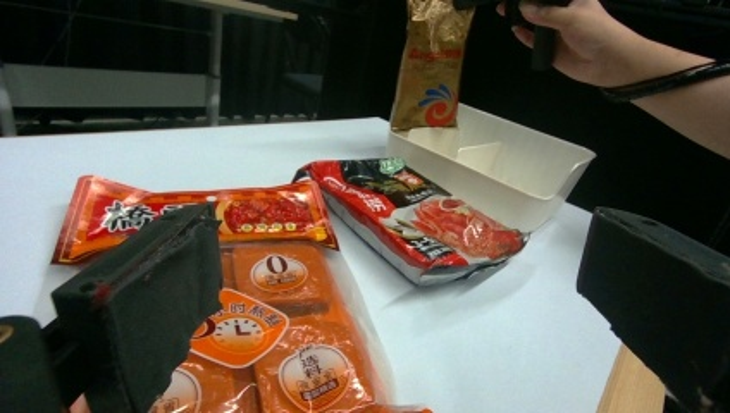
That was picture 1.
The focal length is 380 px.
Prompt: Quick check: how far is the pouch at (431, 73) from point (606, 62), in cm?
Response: Roughly 19.1 cm.

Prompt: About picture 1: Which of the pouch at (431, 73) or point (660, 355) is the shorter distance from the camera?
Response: Point (660, 355).

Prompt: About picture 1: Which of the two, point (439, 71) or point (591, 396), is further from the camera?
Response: Point (439, 71).

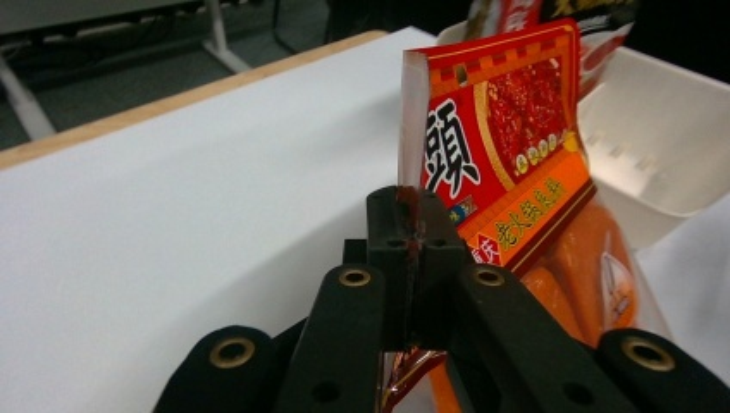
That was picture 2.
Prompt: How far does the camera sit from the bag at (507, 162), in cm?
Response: Roughly 15.1 cm.

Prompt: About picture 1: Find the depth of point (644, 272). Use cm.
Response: Roughly 7.3 cm.

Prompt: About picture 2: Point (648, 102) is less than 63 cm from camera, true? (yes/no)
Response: Yes.

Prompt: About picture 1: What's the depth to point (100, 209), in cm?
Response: Roughly 26.8 cm.

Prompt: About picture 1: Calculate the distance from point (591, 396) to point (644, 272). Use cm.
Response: Roughly 21.4 cm.

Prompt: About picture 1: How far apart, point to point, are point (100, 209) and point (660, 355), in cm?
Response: Roughly 31.7 cm.

